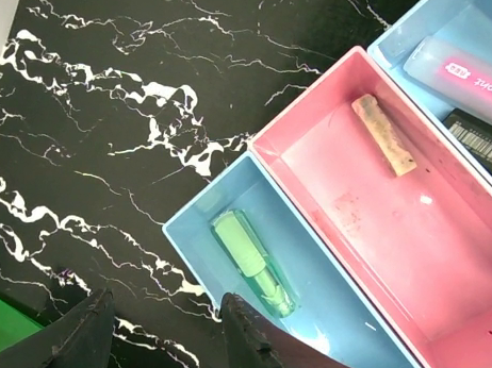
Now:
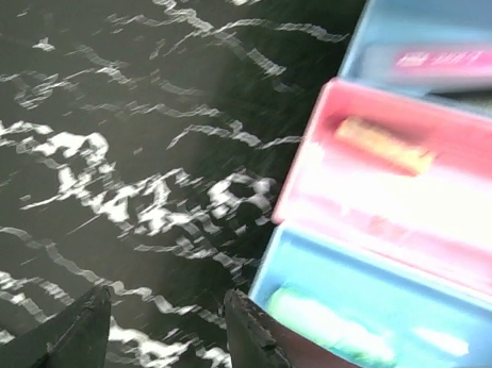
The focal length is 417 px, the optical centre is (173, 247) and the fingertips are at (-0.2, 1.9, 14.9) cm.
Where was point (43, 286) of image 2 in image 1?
[115, 234]
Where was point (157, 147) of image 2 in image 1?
[250, 104]
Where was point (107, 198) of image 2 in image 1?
[191, 152]
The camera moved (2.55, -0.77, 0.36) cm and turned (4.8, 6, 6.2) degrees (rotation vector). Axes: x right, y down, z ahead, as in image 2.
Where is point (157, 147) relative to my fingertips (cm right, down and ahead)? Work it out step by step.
Same point in image 1: (250, 104)
Lens distortion: small
Corrected for the turn = (250, 104) rotated by (-4.8, -6, -6.2) degrees = (191, 139)
Shift in x = 191 − 157 = 34 px
Pixels from centre = 191 − 173 = 18 px
Depth = (focal length × move right − pixels from centre × move ahead) ÷ shift = (417 × 2.55 − 18 × 0.36) ÷ 34 = (1063.35 − 6.48) ÷ 34 = 1056.87 ÷ 34 = 31.1 cm
Right of the camera = (x − centre x) × depth ÷ focal length = (157 − 173) × 31.1 ÷ 417 = -1.2 cm
Down from the camera = (y − centre y) × depth ÷ focal length = (147 − 247) × 31.1 ÷ 417 = -7.5 cm
From the fingertips = (right, down, depth) − fingertips = (-1.2, -7.5, 31.1) − (-0.2, 1.9, 14.9) = (-1.0, -9.4, 16.2) cm
Would closing now pinch that exact spot? no
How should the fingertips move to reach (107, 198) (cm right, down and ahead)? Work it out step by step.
Same point in image 1: (191, 152)
Lens distortion: small
Corrected for the turn = (191, 152) rotated by (-4.8, -6, -6.2) degrees = (139, 189)
Shift in x = 139 − 107 = 32 px
Pixels from centre = 139 − 173 = -34 px
Depth = (focal length × move right − pixels from centre × move ahead) ÷ shift = (417 × 2.55 − (-34) × 0.36) ÷ 32 = (1063.35 − (-12.24)) ÷ 32 = 1075.59 ÷ 32 = 33.6 cm
Right of the camera = (x − centre x) × depth ÷ focal length = (107 − 173) × 33.6 ÷ 417 = -5.3 cm
Down from the camera = (y − centre y) × depth ÷ focal length = (198 − 247) × 33.6 ÷ 417 = -3.9 cm
From the fingertips = (right, down, depth) − fingertips = (-5.3, -3.9, 33.6) − (-0.2, 1.9, 14.9) = (-5.1, -5.8, 18.7) cm
Would closing now pinch that exact spot? no
